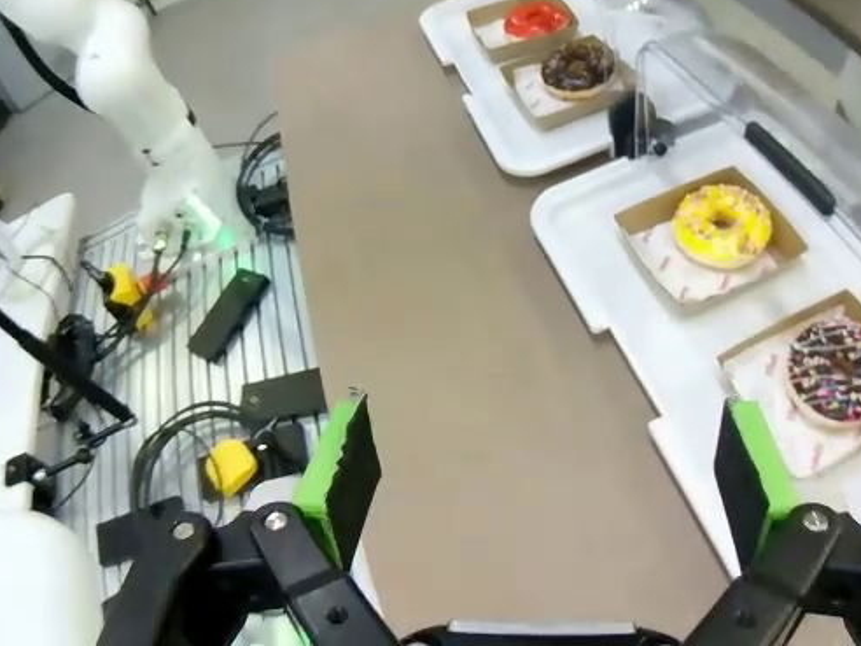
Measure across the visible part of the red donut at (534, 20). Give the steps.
Real size ≈ 9.2 cm
Edges: (506, 20), (569, 20)
Apparent size = 569 - 506 = 63 px
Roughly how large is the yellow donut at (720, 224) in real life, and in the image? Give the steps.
Real size ≈ 9.5 cm
Edges: (672, 226), (770, 226)
Apparent size = 770 - 672 = 98 px
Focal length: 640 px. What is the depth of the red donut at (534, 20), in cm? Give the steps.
Depth = focal length × real size / apparent size = 640 × 9.2 / 63 = 93.5 cm
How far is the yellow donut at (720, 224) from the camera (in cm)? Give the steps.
Depth = focal length × real size / apparent size = 640 × 9.5 / 98 = 62.0 cm
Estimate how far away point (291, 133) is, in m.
0.871
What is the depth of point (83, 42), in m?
0.685
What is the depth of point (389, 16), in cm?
104.6
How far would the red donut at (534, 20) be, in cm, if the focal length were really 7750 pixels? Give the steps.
Depth = focal length × real size / apparent size = 7750 × 9.2 / 63 = 1131.7 cm
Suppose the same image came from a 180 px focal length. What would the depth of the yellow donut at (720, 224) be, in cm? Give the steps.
Depth = focal length × real size / apparent size = 180 × 9.5 / 98 = 17.4 cm
